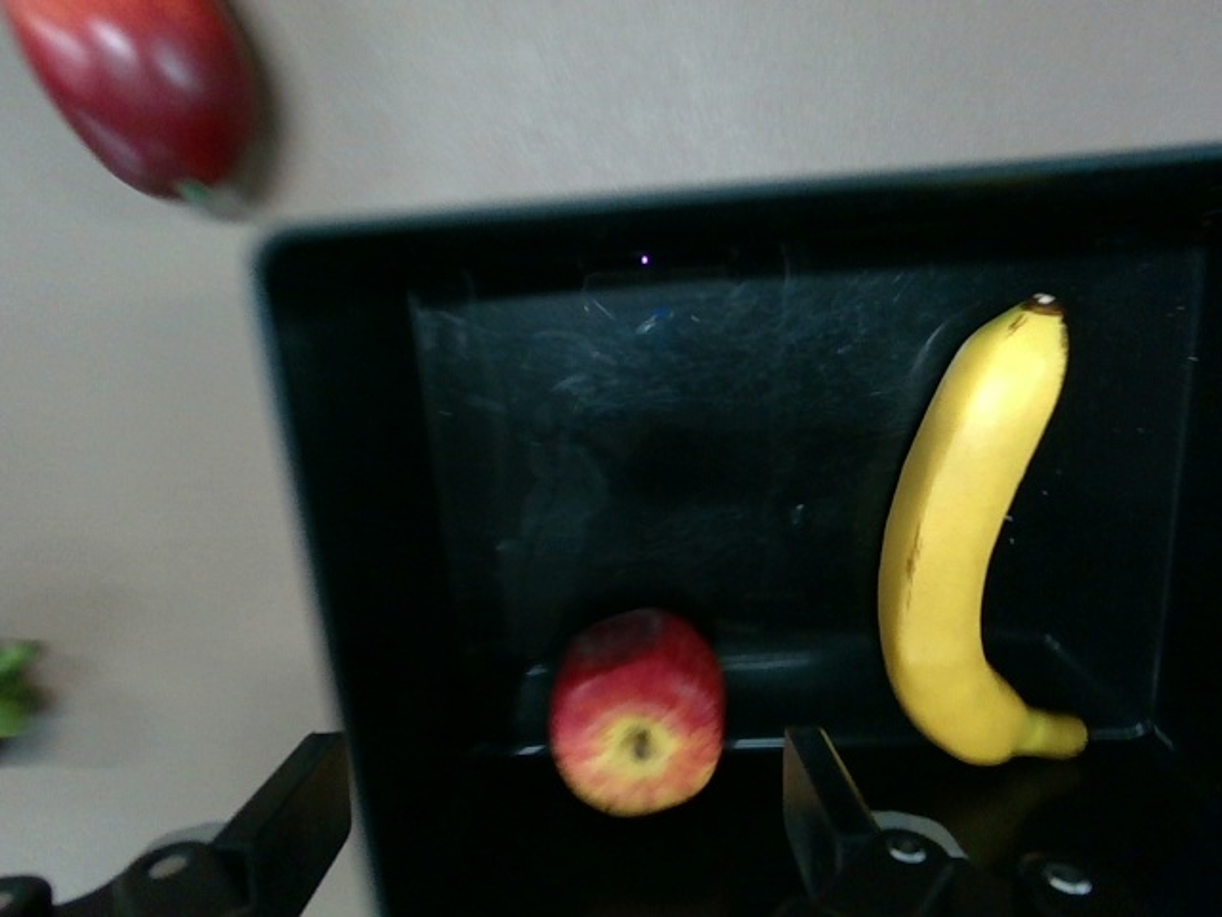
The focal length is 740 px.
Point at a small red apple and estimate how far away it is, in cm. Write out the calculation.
Pixel: (638, 711)
Endpoints: (636, 610), (636, 816)
Apparent size = 816 − 610 = 206 px
Physical size ≈ 7.5 cm
Distance = focal length × physical size / apparent size = 740 × 7.5 / 206 = 26.9 cm
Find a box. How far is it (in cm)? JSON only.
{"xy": [344, 575], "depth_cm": 23.3}
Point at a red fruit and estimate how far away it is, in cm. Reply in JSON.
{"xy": [142, 86], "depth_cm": 22.9}
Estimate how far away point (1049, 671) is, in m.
0.315
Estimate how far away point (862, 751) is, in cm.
32.4
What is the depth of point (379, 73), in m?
0.271
